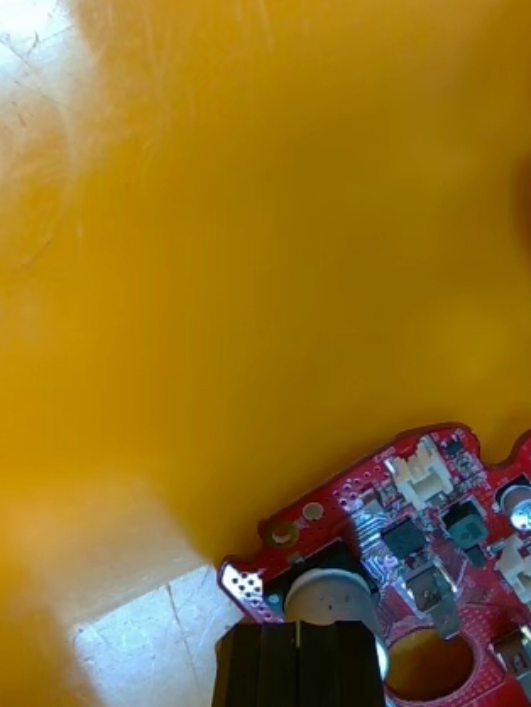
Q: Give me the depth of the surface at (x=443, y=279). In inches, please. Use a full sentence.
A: The z-distance from the camera to the surface at (x=443, y=279) is 4.4 inches.
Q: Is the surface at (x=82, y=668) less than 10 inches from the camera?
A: Yes
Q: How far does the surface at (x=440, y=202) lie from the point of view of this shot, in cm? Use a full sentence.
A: From the viewpoint of this photo, the surface at (x=440, y=202) is 10.8 centimeters away.
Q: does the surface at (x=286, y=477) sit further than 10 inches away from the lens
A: No
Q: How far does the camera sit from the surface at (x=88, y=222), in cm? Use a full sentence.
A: The surface at (x=88, y=222) sits 9.9 centimeters from the camera.
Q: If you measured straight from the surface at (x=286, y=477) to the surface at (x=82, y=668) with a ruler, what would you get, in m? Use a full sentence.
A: The surface at (x=286, y=477) and the surface at (x=82, y=668) sit about 0.051 meters from each other.
